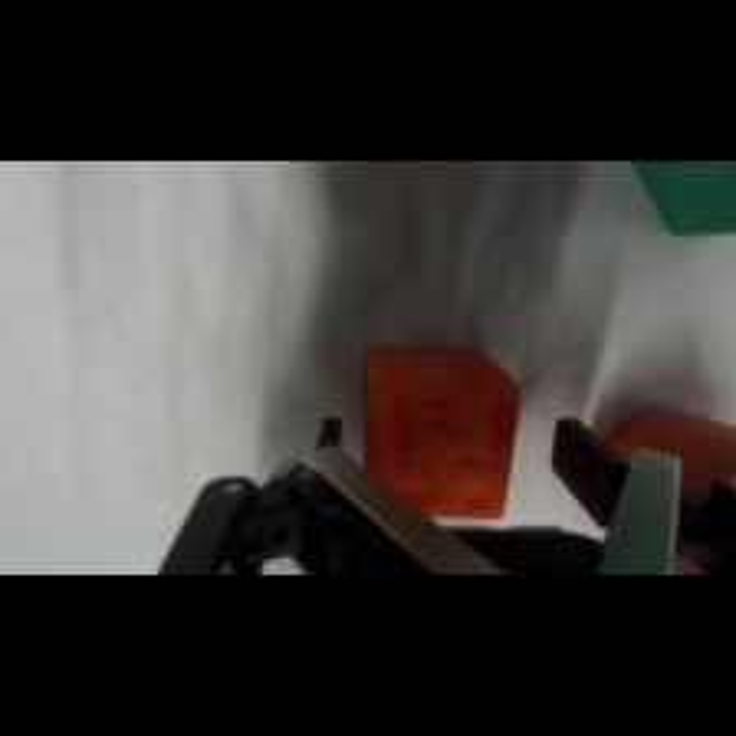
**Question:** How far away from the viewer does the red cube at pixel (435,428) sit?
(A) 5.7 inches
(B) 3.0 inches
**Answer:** (A)

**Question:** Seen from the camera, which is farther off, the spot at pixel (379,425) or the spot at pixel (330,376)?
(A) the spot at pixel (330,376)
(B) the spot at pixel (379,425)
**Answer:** (A)

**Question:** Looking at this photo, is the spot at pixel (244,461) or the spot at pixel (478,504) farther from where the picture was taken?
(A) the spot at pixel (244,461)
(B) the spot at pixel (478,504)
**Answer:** (A)

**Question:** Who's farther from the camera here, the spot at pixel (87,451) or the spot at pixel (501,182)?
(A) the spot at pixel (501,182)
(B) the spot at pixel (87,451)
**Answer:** (B)

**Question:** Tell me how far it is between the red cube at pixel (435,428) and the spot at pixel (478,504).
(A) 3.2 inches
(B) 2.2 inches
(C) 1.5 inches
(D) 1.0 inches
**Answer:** (C)

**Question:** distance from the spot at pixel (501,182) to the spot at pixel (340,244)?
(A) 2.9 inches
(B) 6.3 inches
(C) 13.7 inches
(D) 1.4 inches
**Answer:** (A)

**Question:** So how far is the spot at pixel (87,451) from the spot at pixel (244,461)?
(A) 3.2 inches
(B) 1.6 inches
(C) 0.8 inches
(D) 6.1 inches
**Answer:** (A)

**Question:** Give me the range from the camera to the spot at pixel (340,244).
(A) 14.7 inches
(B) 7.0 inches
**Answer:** (B)

